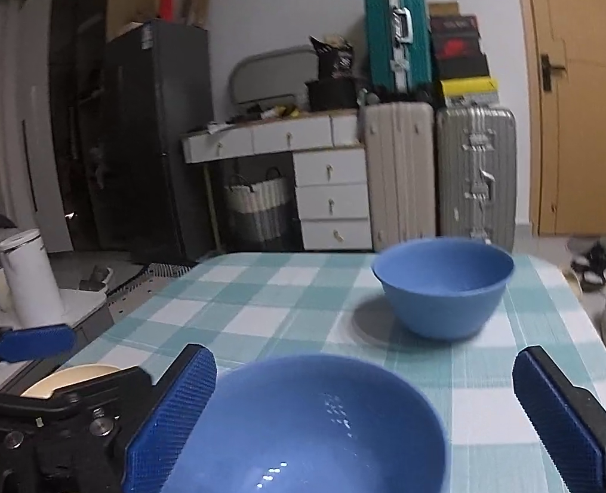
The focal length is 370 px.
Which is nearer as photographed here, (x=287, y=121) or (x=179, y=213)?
(x=287, y=121)

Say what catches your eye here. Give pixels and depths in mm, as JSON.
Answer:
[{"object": "bench", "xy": [497, 438], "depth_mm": 245}]

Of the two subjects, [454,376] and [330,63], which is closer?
[454,376]

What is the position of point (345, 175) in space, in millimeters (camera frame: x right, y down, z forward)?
(190, -324, 1648)

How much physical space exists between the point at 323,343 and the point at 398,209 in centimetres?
126.2

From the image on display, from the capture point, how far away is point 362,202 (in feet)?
5.452

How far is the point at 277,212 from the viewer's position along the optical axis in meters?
1.903

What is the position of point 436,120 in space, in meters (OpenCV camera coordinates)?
(0.565, -0.554, 1.456)

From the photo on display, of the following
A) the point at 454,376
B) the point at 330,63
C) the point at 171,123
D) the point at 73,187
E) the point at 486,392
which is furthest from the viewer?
the point at 73,187

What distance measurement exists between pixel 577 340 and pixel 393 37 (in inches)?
57.92

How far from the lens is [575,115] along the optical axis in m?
1.529

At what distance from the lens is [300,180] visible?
1730mm

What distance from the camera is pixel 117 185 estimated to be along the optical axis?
216.2cm

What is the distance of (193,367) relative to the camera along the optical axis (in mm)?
101

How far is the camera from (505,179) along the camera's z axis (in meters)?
1.366

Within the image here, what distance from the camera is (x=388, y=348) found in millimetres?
403

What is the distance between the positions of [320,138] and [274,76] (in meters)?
0.682

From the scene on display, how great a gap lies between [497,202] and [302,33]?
146.3 cm
